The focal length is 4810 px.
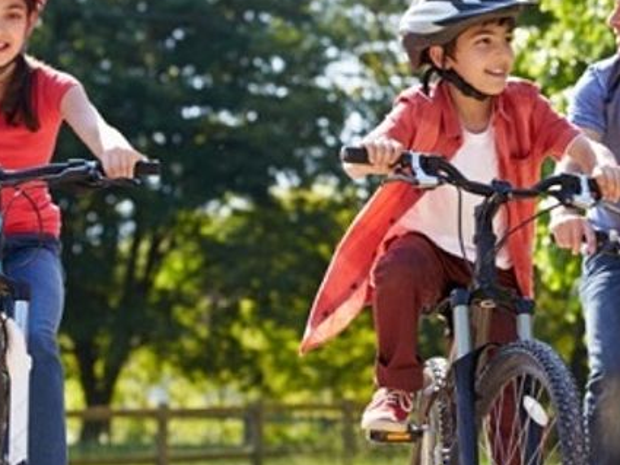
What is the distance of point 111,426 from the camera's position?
3068 inches

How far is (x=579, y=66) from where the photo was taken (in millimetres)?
39331

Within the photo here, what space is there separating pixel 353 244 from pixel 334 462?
35476 millimetres

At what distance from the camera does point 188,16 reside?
79195 millimetres

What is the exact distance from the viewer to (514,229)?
1236cm

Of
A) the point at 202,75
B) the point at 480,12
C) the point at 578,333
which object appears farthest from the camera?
the point at 202,75

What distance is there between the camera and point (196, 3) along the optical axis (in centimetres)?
7897

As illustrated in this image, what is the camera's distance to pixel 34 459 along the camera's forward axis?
1254cm

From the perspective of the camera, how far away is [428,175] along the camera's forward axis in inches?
459

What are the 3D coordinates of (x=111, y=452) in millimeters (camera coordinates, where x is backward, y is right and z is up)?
(-51879, -2138, -2375)

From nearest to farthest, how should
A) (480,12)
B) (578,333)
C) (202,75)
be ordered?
(480,12)
(578,333)
(202,75)

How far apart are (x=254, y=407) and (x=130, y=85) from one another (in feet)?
79.5

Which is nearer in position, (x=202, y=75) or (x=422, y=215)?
(x=422, y=215)

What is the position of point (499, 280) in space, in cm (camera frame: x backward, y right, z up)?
(-1236, 49, -12)

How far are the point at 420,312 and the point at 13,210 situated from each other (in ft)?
4.16

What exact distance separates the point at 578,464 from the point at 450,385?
1165mm

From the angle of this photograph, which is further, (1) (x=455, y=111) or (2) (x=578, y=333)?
(2) (x=578, y=333)

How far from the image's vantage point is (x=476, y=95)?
12.7 meters

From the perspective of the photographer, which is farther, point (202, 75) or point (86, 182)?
point (202, 75)

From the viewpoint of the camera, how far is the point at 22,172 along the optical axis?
479 inches

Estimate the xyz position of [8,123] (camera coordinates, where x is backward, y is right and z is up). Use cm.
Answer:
(-1326, -83, 30)

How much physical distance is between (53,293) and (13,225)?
35 centimetres

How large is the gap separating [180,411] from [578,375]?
14.2m
